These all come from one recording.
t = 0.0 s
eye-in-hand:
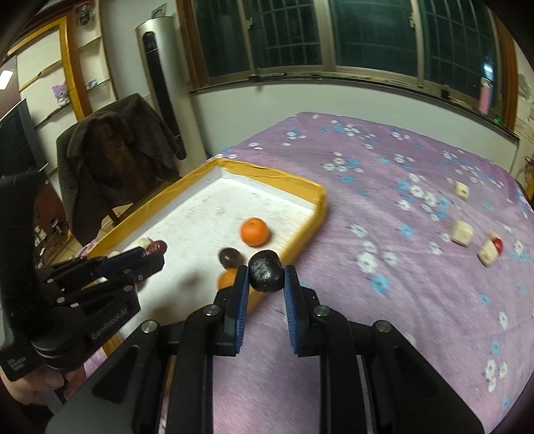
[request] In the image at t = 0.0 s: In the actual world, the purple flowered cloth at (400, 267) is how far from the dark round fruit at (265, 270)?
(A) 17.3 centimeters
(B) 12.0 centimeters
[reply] A
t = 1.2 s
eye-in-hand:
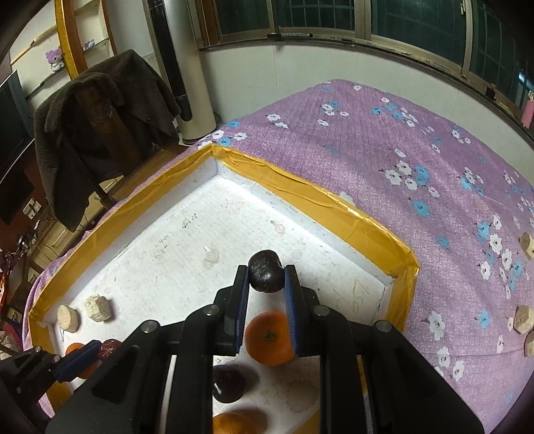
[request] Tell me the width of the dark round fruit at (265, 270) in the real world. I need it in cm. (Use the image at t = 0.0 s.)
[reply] 1.9 centimeters
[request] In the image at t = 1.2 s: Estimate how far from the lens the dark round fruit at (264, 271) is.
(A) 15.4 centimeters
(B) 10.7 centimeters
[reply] B
